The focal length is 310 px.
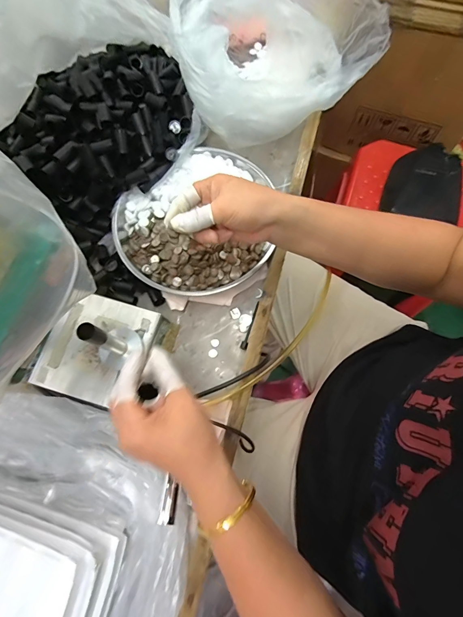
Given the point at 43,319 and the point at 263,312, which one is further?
the point at 263,312

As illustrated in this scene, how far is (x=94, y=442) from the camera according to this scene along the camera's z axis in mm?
368

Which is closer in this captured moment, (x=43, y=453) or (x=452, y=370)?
(x=452, y=370)

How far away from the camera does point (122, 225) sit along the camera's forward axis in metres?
0.453

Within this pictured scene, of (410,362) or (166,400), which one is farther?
(410,362)

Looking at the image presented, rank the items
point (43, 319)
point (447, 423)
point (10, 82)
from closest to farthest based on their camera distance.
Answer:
1. point (43, 319)
2. point (447, 423)
3. point (10, 82)

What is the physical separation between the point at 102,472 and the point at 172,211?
300 millimetres

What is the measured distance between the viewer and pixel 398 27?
22.78 inches

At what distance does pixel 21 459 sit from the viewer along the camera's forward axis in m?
0.327

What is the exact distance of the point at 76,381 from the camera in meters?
0.364

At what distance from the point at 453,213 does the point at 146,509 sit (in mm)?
694

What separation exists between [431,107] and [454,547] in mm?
841

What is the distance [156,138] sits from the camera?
0.449 m

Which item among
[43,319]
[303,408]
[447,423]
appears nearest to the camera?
[43,319]

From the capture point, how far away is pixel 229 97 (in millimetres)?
419

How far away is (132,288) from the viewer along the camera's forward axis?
0.438 meters

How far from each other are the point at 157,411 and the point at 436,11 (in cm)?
77.9

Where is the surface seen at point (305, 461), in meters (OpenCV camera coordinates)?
(0.092, 0.188, 0.385)

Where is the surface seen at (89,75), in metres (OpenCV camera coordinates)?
(-0.200, -0.329, 0.441)

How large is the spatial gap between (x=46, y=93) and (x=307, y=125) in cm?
39.5

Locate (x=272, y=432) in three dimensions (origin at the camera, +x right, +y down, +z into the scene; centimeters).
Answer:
(6.3, 19.1, 48.2)

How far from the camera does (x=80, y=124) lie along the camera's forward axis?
0.440m

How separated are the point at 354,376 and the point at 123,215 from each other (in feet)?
1.245
